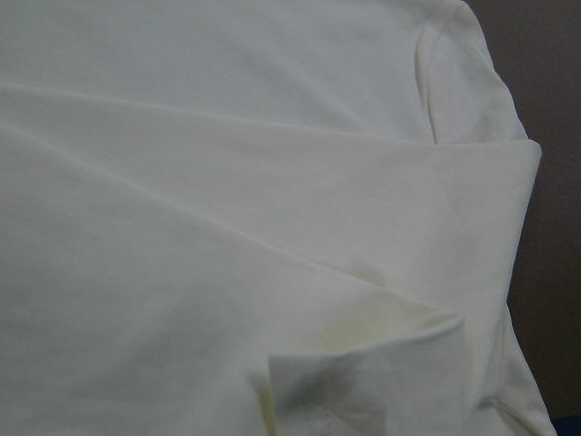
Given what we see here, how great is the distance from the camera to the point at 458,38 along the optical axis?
0.280 meters

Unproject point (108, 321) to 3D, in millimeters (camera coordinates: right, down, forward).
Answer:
(-61, 35, 156)

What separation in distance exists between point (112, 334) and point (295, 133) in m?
0.115

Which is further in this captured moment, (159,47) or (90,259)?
(159,47)

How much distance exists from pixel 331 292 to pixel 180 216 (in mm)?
69

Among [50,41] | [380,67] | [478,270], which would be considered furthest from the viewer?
[380,67]

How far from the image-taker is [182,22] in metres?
0.201

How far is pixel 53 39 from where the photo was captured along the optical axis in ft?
0.575

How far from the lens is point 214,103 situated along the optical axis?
0.649ft

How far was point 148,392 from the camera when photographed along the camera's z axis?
0.154 meters

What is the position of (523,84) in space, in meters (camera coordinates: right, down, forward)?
(0.154, -0.088, 0.301)

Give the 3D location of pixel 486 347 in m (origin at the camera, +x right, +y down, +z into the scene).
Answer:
(0.085, 0.056, 0.196)

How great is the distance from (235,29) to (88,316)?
0.139 metres

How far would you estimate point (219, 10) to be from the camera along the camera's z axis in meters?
0.211

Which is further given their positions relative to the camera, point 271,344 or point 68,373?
point 271,344

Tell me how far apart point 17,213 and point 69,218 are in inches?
0.61

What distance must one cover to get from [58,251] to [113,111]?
0.188 ft

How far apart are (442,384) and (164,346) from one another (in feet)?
0.336

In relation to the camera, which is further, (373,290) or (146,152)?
(373,290)

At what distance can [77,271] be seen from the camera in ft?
0.514

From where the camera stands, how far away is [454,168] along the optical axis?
0.808 feet

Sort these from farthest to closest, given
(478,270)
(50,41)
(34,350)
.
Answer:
1. (478,270)
2. (50,41)
3. (34,350)

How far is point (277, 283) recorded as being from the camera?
0.185 meters
